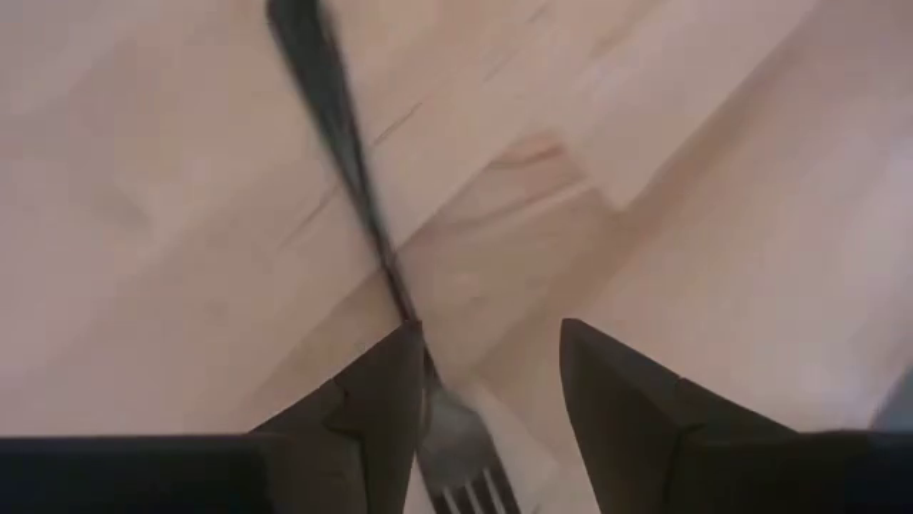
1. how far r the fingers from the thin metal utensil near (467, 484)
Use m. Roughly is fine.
Distance is 0.07 metres.
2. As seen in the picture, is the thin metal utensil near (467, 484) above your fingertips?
No.
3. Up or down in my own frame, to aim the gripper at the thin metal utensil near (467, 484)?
Move down.
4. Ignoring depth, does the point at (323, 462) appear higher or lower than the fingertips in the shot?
In the shot, the point at (323, 462) appears lower than the fingertips.
